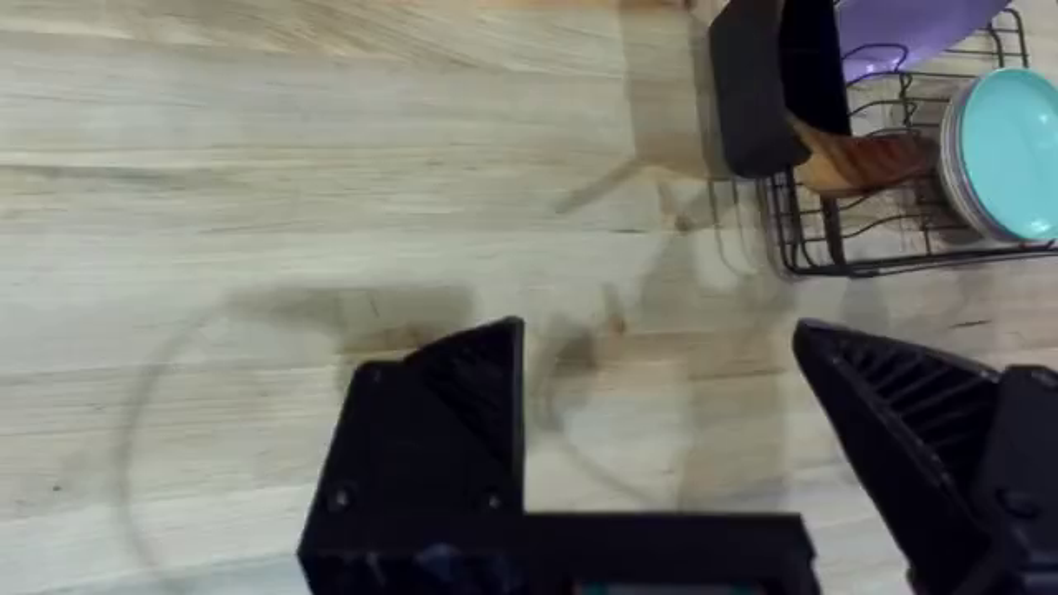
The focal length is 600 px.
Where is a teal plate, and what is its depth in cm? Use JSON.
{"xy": [1012, 106], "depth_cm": 62.0}
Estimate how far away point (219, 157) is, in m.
0.438
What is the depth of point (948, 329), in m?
0.632
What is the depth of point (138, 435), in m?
0.407
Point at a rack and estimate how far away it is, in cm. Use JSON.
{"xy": [890, 232], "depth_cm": 61.7}
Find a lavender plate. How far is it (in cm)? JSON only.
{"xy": [895, 32], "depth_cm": 56.9}
